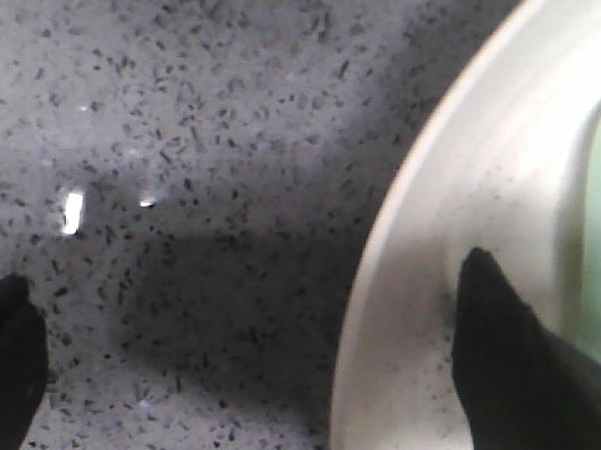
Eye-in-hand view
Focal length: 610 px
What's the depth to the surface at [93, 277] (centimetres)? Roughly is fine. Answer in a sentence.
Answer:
The surface at [93, 277] sits 14 cm from the camera.
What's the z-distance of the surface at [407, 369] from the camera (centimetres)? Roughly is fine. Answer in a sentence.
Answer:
In camera coordinates, the surface at [407, 369] has a depth of 14 cm.
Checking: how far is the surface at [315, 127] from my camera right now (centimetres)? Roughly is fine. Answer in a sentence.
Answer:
Seen from the camera, the surface at [315, 127] lies at a depth of 13 cm.
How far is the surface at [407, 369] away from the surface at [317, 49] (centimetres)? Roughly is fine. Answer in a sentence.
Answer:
The segment joining the surface at [407, 369] and the surface at [317, 49] has a length of 7 cm.
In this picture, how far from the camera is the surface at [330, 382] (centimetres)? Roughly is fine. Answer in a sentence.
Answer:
In camera coordinates, the surface at [330, 382] has a depth of 14 cm.
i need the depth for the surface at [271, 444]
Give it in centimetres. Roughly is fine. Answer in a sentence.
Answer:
Measured from the camera, the surface at [271, 444] is 15 cm away.
